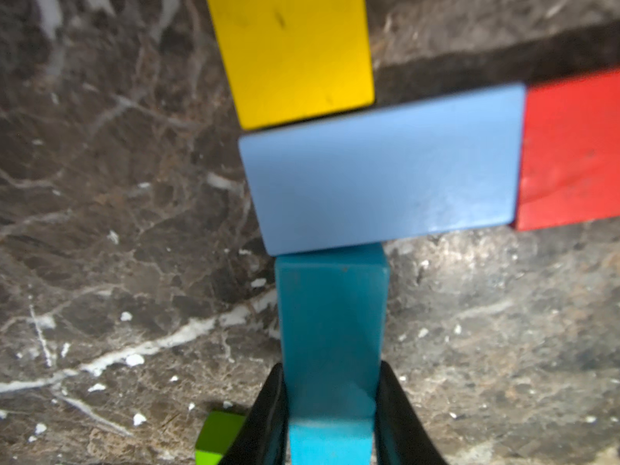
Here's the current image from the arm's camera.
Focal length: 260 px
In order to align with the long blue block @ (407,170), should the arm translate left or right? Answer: right
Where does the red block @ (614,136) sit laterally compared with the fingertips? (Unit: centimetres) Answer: 5.7 right
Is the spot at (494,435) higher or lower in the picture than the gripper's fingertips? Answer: lower
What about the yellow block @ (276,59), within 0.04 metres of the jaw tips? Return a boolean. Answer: false
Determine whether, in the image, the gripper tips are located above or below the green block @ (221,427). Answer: above
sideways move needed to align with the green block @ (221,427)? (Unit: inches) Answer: 1.7 left
